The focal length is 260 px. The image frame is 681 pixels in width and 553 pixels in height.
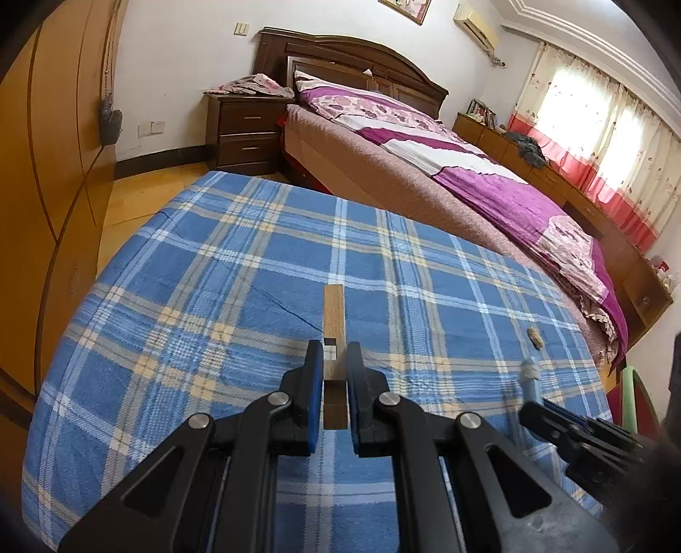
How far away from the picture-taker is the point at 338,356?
0.396ft

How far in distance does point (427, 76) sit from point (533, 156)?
4.720 feet

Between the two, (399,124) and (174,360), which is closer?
(174,360)

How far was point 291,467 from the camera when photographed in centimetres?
10.3

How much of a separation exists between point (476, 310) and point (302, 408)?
0.213 meters

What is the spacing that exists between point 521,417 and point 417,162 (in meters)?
0.958

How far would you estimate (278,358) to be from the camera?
0.477 feet

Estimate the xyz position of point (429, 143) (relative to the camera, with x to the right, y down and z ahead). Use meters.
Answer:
(0.518, -0.784, 1.270)

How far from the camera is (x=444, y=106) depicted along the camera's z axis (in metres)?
2.407

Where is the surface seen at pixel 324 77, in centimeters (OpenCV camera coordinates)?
(-9.2, -143.7, 142.7)

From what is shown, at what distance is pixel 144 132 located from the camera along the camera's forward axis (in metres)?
1.090

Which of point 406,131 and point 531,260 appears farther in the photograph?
point 406,131

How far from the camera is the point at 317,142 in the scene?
1151 mm

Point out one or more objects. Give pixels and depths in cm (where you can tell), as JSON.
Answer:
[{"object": "notched wooden strip", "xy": [333, 311], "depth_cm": 13.6}, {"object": "orange wardrobe", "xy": [50, 170]}, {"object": "bed", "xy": [490, 178]}, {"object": "dark nightstand", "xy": [247, 127], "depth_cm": 122.9}]

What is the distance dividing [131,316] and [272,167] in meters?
1.599

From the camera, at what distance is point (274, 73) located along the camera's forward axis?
51.27 inches

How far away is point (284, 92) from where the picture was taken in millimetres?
1239

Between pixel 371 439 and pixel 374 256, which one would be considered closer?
pixel 371 439
